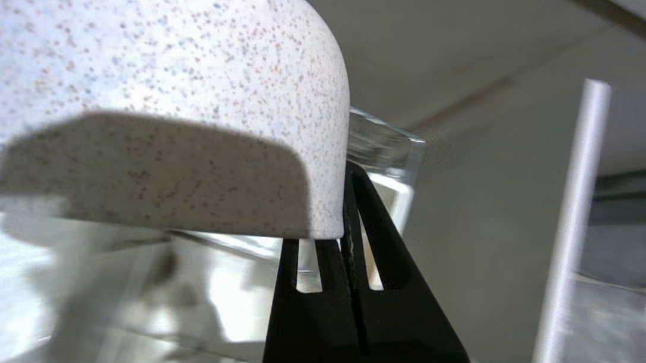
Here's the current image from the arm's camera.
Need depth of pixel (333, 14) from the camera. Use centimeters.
53.8 cm.
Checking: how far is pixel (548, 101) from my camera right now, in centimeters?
43.1 cm.
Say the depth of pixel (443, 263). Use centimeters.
50.6 cm.
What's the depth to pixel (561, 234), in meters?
0.351 m.
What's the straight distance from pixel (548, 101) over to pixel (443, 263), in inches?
8.8 in.
